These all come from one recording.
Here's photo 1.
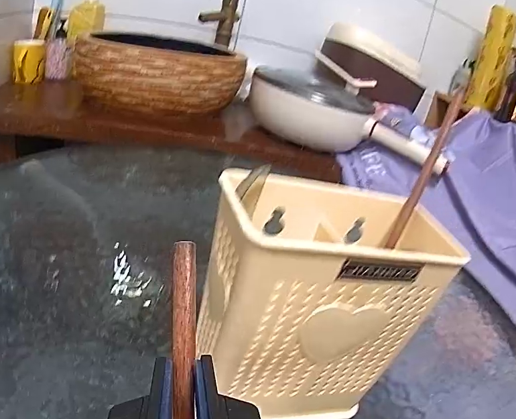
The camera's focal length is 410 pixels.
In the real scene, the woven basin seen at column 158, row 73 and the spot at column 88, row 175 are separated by 0.29 m, point to point.
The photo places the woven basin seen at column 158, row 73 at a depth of 0.72 m.
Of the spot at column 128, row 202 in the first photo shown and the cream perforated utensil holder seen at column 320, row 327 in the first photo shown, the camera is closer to the cream perforated utensil holder seen at column 320, row 327 in the first photo shown.
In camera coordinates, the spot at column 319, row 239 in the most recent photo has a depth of 0.26 m.
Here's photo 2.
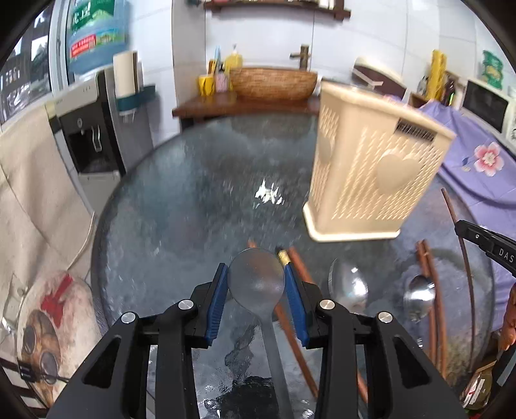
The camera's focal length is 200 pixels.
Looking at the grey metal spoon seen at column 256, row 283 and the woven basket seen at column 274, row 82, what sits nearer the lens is the grey metal spoon.
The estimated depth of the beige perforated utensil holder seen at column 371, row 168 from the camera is 0.15 m.
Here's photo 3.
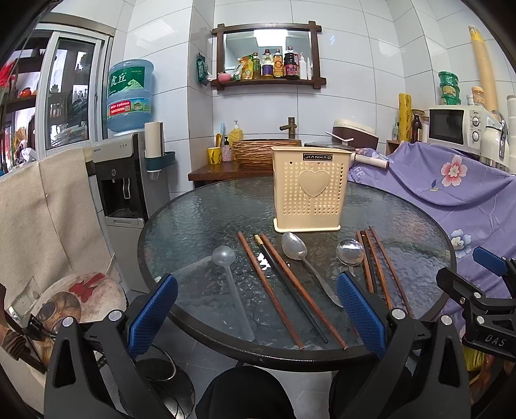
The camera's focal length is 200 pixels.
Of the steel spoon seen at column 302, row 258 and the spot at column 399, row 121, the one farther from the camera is the spot at column 399, row 121.
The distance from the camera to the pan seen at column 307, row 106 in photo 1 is 0.80 m.
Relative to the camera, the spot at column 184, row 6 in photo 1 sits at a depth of 1.05 m.
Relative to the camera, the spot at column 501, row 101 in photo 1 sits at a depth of 1.02 m.
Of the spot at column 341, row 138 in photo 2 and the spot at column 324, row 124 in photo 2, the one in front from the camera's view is the spot at column 341, row 138 in photo 2.
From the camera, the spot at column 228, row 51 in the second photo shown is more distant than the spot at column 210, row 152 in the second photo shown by 0.43 m.
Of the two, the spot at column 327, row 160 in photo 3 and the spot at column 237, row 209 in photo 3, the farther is the spot at column 237, row 209 in photo 3.
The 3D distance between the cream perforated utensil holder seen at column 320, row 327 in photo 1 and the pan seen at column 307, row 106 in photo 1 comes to 0.65 m.
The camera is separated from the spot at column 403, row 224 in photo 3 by 0.39 m.
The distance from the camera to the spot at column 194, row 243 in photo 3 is 0.35 m.
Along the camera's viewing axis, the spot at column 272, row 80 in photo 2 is 0.59 m out.
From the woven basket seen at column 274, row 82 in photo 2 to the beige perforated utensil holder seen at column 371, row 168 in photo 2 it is 0.64 m.
